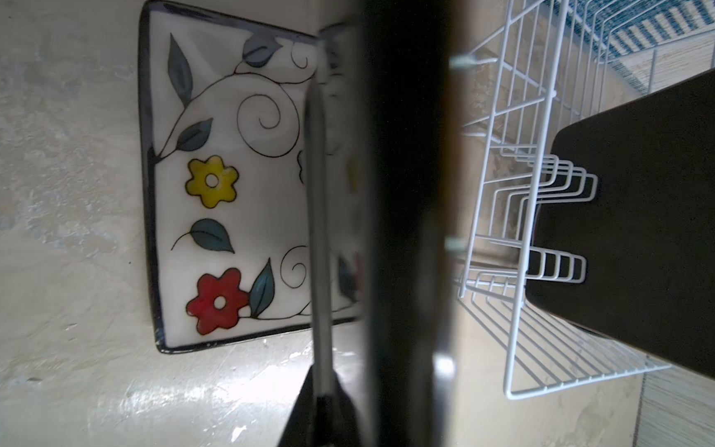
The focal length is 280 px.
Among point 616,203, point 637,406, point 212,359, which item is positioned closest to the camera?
point 212,359

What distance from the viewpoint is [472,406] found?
14.19 inches

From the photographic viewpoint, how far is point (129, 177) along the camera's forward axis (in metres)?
0.178

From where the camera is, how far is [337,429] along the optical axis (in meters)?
0.068

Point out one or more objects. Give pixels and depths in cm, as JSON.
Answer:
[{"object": "square plate", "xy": [253, 197], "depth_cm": 20.7}]

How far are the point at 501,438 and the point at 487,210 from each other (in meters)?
0.302

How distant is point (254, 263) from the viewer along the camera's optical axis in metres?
0.209

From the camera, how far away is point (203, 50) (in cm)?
18.1

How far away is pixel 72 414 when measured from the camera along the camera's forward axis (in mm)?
172

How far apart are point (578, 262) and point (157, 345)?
376mm

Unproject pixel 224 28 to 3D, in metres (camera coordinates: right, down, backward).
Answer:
(-0.091, -0.124, -0.185)

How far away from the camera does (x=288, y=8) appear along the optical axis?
0.717ft

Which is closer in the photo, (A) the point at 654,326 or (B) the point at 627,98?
(A) the point at 654,326

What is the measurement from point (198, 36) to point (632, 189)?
1.213 feet

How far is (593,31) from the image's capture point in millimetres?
430

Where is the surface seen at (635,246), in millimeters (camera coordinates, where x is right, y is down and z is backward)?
(239, 18, -247)

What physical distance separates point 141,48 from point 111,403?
8.52 inches

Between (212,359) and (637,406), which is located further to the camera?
(637,406)
